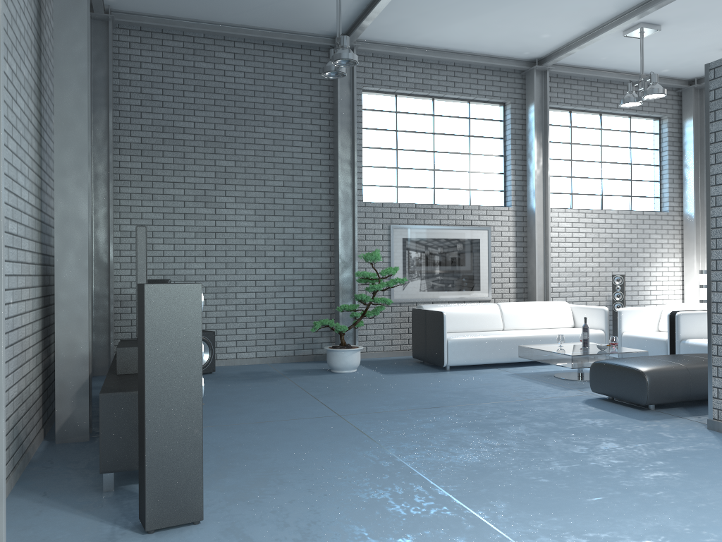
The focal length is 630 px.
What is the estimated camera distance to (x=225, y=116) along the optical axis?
24.5ft

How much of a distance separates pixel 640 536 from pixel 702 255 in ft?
26.9

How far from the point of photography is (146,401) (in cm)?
260

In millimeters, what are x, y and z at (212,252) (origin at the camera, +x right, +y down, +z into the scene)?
(-1759, -221, 7412)

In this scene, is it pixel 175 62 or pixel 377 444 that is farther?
pixel 175 62

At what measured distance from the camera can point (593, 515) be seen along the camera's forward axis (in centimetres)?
278

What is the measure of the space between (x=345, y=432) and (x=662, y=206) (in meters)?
7.62

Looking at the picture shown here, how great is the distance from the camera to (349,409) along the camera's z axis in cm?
499

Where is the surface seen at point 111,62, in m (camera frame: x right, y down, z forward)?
(-2.71, -2.26, 6.78)

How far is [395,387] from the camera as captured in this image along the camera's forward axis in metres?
5.93

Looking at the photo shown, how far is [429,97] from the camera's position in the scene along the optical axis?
851cm

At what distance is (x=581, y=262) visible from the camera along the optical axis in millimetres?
9121

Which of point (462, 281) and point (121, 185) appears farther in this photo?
point (462, 281)

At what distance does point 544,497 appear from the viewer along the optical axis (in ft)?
9.87

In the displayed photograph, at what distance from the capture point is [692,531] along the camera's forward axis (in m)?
2.59

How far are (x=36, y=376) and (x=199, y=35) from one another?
16.0 ft

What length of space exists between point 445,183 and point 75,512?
22.0ft

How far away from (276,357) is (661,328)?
4639 mm

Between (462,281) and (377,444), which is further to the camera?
(462,281)

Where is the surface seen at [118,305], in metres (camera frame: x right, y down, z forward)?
(-2.74, 0.39, 7.07)

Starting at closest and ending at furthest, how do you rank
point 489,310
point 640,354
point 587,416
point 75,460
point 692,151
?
point 75,460 → point 587,416 → point 640,354 → point 489,310 → point 692,151

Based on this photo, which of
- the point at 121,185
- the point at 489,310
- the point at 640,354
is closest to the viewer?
the point at 640,354

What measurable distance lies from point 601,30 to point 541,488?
616cm
